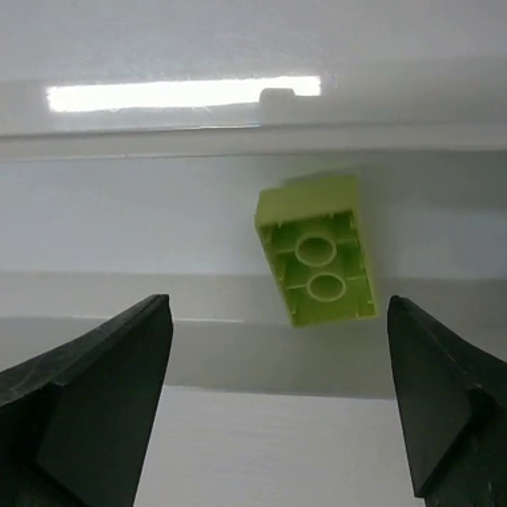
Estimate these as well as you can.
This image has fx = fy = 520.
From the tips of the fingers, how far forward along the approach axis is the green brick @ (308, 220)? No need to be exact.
The green brick @ (308, 220) is 3 centimeters ahead.
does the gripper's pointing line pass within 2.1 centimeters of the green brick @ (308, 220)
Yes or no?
Yes
